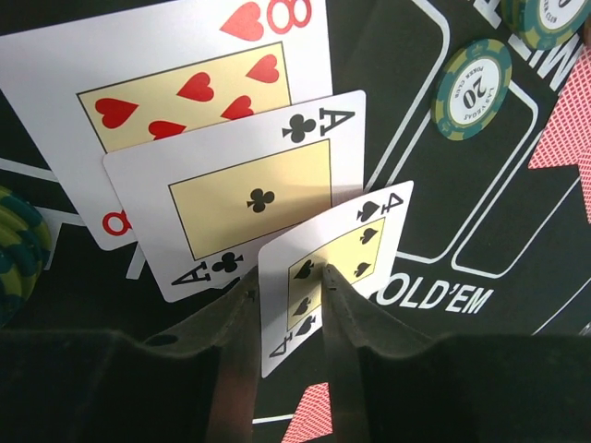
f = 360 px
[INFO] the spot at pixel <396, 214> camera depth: 0.17 m
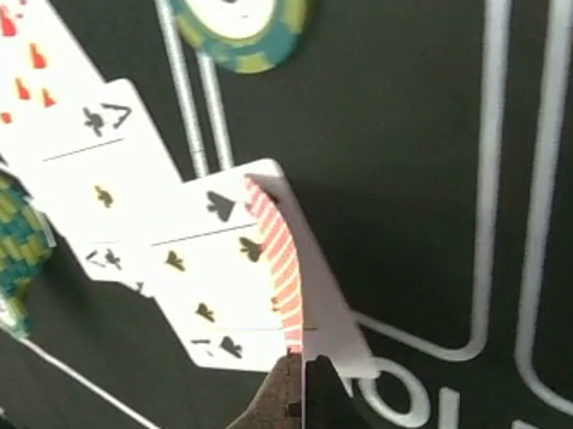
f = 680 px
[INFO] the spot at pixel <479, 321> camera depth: 0.14 m
